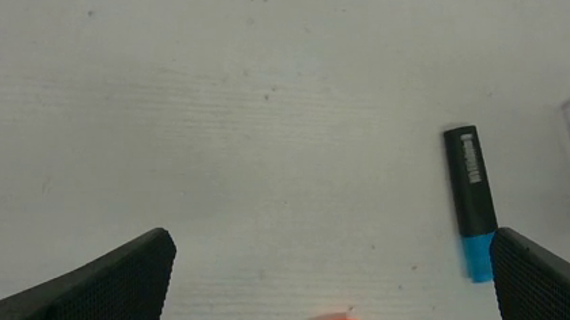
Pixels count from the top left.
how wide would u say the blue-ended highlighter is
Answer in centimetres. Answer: Somewhere near 2.6 centimetres.
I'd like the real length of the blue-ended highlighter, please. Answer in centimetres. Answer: 10.4 centimetres end to end.
